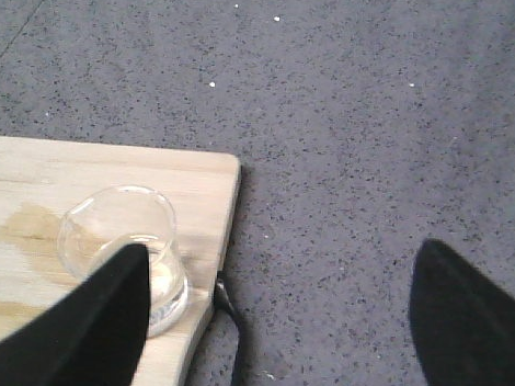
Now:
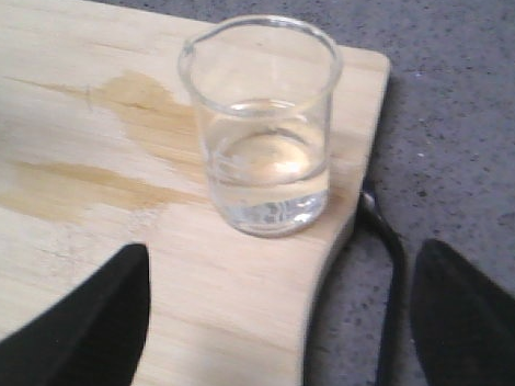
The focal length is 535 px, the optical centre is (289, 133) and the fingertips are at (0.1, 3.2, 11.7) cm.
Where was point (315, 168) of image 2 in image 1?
[173, 286]
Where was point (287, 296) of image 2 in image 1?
[159, 384]
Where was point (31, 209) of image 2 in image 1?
out of view
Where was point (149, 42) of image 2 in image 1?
[40, 171]
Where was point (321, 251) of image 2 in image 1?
[184, 343]
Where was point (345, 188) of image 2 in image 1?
[203, 285]
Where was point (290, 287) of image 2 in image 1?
[162, 376]
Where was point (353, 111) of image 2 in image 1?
[210, 214]
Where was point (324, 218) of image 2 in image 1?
[187, 315]
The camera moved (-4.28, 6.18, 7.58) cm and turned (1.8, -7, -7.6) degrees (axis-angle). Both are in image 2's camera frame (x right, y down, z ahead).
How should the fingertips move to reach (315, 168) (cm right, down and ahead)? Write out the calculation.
Same point in image 1: (173, 286)
Lens distortion: small
With the camera's turn undone = (173, 286) rotated by (-1.8, 7, 7.6) degrees = (219, 289)
Disparity in y = 289 - 168 = 121 px
Pixels from centre = 289 - 133 = 156 px
Depth = (focal length * move down - pixels from centre * move ahead) / disparity = (535 * 6.18 - 156 * 7.58) / 121 = (3306.3 - 1182.48) / 121 = 2123.82 / 121 = 17.6 cm
Right of the camera = (x - centre x) * depth / focal length = (315 - 289) * 17.6 / 535 = 0.9 cm
Down from the camera = (y - centre y) * depth / focal length = (168 - 133) * 17.6 / 535 = 1.2 cm
Offset = (right, down, depth) - fingertips = (0.9, 1.2, 17.6) - (0.1, 3.2, 11.7) = (0.8, -2.0, 5.9) cm
Between the fingers? no
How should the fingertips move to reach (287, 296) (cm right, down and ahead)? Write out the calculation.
Same point in image 1: (159, 384)
Lens distortion: small
With the camera's turn undone = (159, 384) rotated by (-1.8, 7, 7.6) degrees = (192, 383)
Disparity in x = 192 - 287 = -95 px
Pixels from centre = 192 - 289 = -97 px
Depth = (focal length * move right - pixels from centre * move ahead) / disparity = (535 * (-4.28) - (-97) * 7.58) / (-95) = (-2289.8 - (-735.26)) / (-95) = -1554.54 / (-95) = 16.4 cm
Right of the camera = (x - centre x) * depth / focal length = (287 - 289) * 16.4 / 535 = -0.1 cm
Down from the camera = (y - centre y) * depth / focal length = (296 - 133) * 16.4 / 535 = 5.0 cm
Offset = (right, down, depth) - fingertips = (-0.1, 5.0, 16.4) - (0.1, 3.2, 11.7) = (-0.2, 1.8, 4.7) cm
Between the fingers? no
